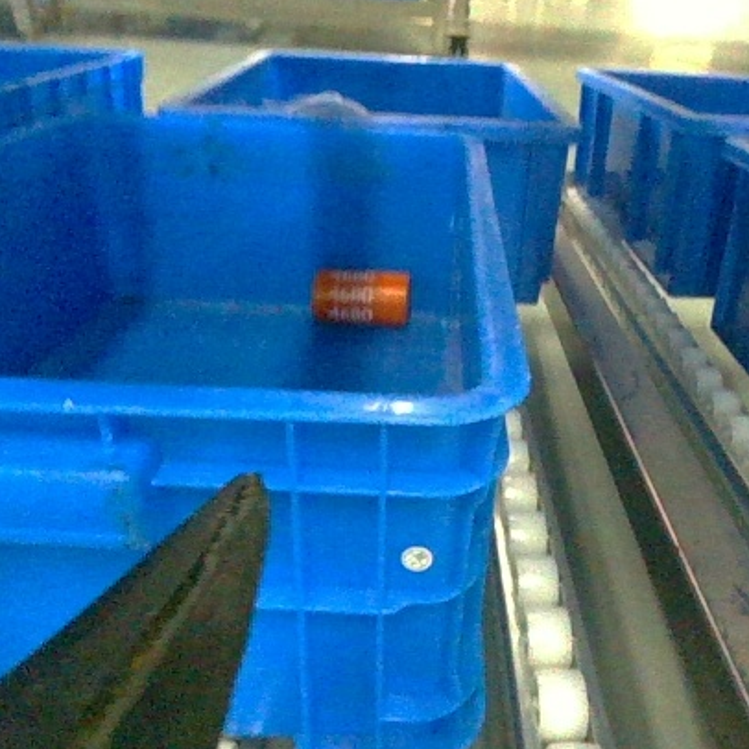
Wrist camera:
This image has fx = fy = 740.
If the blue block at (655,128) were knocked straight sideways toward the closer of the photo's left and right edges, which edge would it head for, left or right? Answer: right
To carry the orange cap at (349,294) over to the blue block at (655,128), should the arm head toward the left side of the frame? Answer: no
